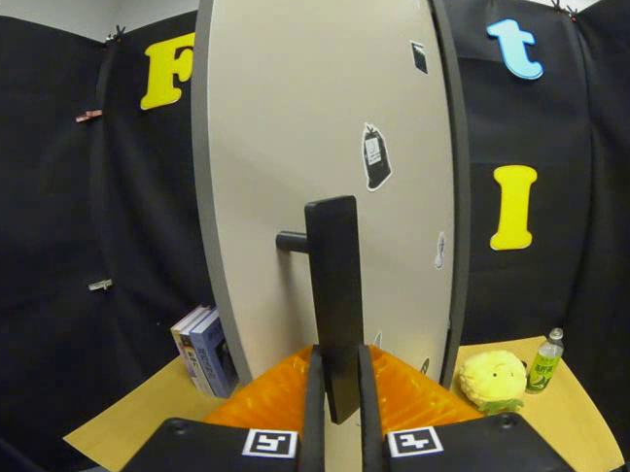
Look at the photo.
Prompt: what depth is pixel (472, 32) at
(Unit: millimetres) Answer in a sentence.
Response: The depth of pixel (472, 32) is 678 millimetres.

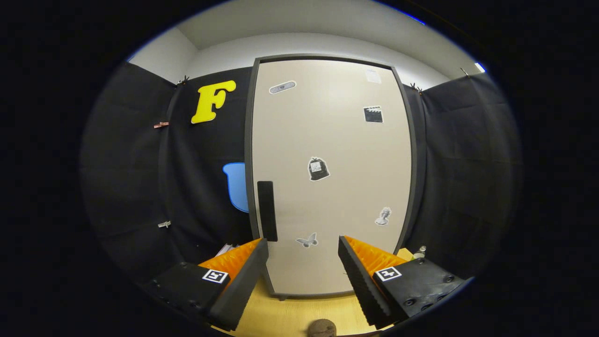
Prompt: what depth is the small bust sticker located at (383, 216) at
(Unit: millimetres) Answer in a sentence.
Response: The depth of the small bust sticker located at (383, 216) is 302 millimetres.

